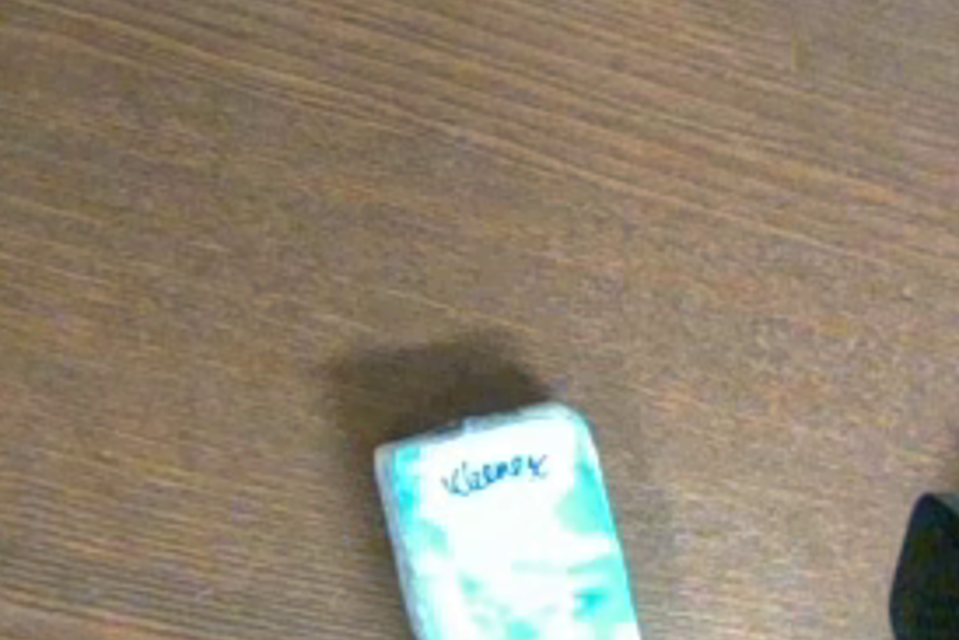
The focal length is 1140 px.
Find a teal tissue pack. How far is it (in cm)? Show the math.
Position in the image: (495, 491)
Endpoints: (408, 602), (620, 557)
Apparent size = √((620 - 408)² + (602 - 557)²) = 217 px
Physical size ≈ 5.3 cm
Distance from the camera = focal length × physical size / apparent size = 1140 × 5.3 / 217 = 27.8 cm
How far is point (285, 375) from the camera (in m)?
0.307
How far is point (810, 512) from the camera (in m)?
0.317
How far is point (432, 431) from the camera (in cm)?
28.9
